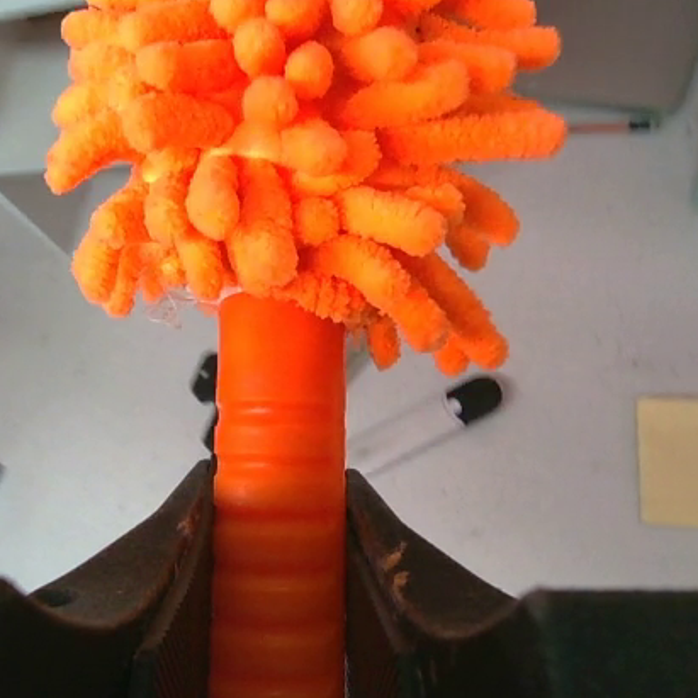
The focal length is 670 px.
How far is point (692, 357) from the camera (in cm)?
41.8
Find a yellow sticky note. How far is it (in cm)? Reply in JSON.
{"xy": [688, 462], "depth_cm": 39.4}
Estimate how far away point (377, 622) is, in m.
0.076
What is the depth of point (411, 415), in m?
0.449
